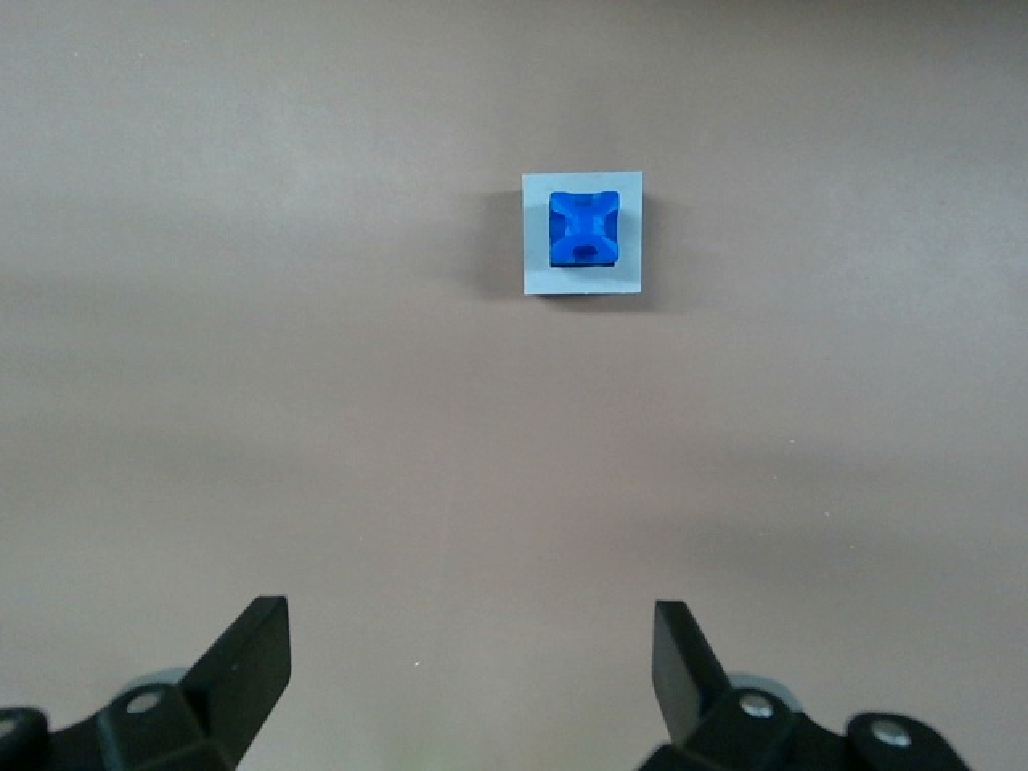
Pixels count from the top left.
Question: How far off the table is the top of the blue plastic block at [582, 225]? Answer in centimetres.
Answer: 10.8 cm.

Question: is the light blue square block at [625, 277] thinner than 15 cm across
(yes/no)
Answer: Yes.

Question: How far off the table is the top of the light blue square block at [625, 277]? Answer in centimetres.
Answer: 8.0 cm.

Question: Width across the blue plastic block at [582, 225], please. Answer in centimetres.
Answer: 4.8 cm.

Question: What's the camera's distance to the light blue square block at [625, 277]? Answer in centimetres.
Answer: 47.5 cm.

